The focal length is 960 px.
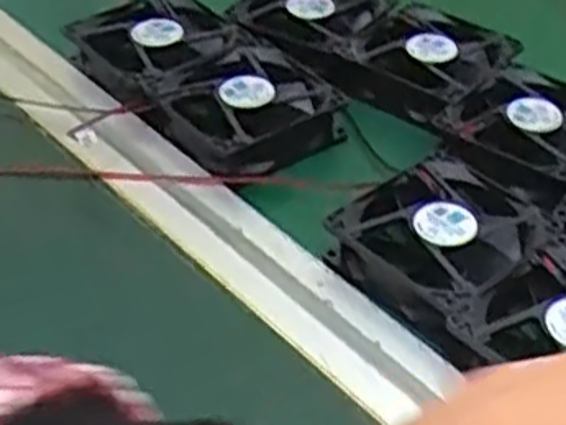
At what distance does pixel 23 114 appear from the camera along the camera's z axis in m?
0.546

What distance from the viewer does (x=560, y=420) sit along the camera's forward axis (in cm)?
13.5

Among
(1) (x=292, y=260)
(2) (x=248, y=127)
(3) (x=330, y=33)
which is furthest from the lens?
(3) (x=330, y=33)

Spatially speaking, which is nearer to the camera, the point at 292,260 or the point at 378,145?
the point at 292,260

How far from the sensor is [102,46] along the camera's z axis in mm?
576

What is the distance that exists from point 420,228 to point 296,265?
6.0cm

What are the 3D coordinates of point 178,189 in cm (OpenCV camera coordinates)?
(-5.1, -1.1, 48.6)

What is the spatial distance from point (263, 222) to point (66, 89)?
0.200m

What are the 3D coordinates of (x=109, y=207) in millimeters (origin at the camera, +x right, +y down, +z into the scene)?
(-83, -2, 477)

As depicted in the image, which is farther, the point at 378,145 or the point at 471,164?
the point at 378,145

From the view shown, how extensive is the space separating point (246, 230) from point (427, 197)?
0.087 meters

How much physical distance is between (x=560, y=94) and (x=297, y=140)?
146 millimetres

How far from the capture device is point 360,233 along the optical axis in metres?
0.431

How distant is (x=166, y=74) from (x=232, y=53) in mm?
41

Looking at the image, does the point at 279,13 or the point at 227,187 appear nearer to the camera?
the point at 227,187

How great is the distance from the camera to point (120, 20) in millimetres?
583

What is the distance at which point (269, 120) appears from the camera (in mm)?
506

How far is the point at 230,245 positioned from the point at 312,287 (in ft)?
0.155

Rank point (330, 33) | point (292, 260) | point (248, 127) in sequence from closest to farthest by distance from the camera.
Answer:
point (292, 260) → point (248, 127) → point (330, 33)

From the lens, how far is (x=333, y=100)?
511 mm

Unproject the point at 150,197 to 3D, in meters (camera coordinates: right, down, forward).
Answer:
(-0.065, -0.007, 0.486)

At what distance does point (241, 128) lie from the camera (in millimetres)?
504

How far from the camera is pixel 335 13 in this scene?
0.586 m
